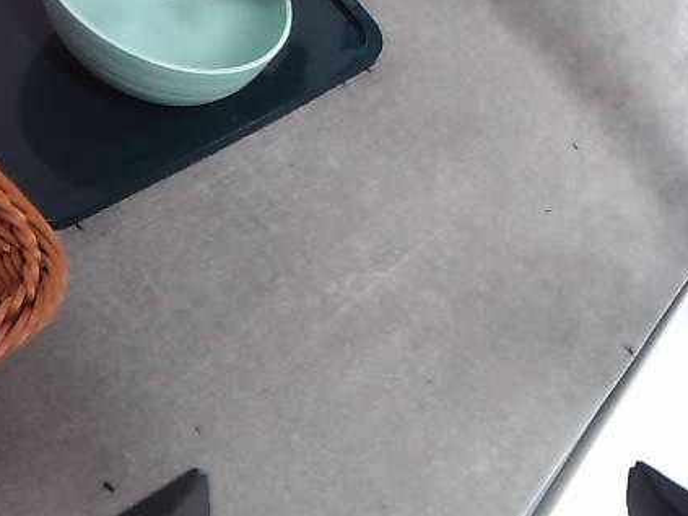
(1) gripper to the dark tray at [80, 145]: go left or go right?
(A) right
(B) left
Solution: (B) left
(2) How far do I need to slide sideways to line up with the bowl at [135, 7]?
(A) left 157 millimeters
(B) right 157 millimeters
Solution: (A) left 157 millimeters
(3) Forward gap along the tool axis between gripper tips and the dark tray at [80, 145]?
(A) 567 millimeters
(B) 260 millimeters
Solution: (B) 260 millimeters
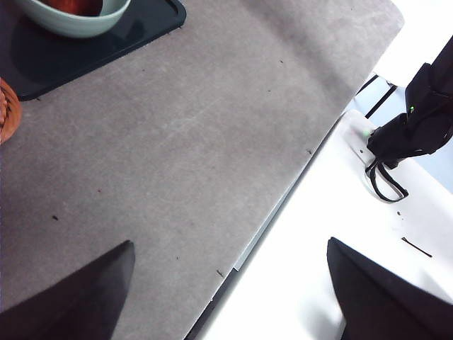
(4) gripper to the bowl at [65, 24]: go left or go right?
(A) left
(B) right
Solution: (A) left
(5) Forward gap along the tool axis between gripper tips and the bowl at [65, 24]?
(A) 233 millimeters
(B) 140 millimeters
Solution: (A) 233 millimeters
